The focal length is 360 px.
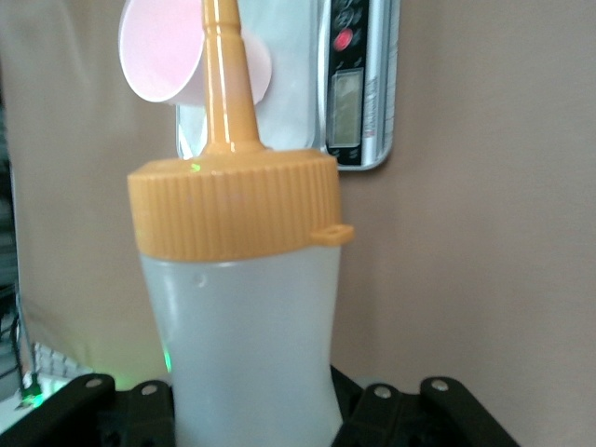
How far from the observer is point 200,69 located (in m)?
0.213

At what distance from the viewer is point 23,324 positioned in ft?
2.014

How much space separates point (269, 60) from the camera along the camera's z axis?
0.275 metres

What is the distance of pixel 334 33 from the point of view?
0.267 meters

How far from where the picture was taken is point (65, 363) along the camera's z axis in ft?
1.830

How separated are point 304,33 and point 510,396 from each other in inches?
11.78

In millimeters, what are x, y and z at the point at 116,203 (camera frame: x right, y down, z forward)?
(-233, -28, 455)

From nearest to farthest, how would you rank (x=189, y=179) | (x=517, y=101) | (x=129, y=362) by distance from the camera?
1. (x=189, y=179)
2. (x=517, y=101)
3. (x=129, y=362)

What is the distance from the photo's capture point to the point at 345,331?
30.7 centimetres

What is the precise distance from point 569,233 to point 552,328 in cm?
6.3

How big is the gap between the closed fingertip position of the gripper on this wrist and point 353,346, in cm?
15.7

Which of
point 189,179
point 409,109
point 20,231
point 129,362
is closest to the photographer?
point 189,179

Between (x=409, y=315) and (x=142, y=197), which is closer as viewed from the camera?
(x=142, y=197)

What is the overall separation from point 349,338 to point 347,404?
0.200m

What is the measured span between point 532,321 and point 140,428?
0.244 metres

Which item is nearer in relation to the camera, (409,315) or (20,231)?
(409,315)

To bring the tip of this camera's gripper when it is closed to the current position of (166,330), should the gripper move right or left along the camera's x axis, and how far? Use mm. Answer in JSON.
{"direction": "left", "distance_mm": 20}

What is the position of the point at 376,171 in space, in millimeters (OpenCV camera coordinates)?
(60, -42, 282)

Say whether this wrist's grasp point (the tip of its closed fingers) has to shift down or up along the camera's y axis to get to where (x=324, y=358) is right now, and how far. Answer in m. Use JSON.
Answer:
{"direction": "up", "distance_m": 0.025}

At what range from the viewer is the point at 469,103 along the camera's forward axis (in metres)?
0.246

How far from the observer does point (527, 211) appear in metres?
0.234

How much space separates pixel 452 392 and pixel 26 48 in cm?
70.3

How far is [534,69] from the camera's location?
0.741 feet

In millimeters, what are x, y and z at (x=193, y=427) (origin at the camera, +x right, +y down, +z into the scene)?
(-27, 51, 89)

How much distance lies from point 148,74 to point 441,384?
0.238 m

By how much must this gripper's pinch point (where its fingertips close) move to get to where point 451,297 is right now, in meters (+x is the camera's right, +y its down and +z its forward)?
(0.121, -0.007, 0.098)
